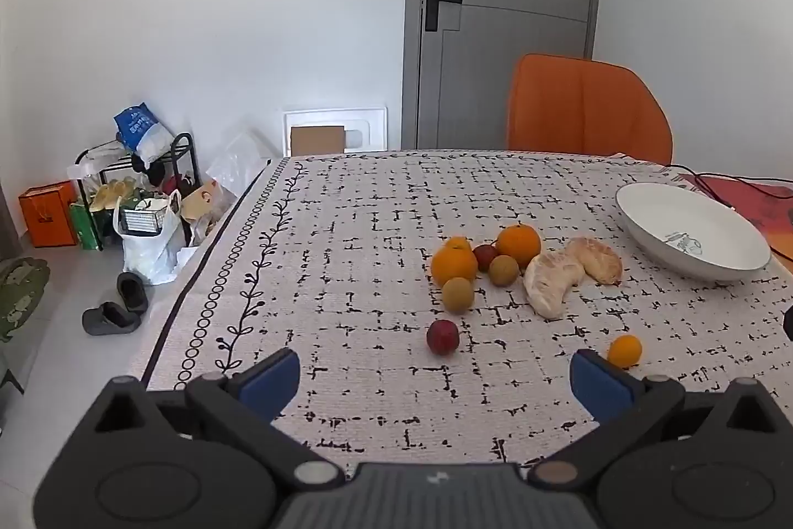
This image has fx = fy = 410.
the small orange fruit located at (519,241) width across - 0.04 m
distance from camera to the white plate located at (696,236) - 0.44 m
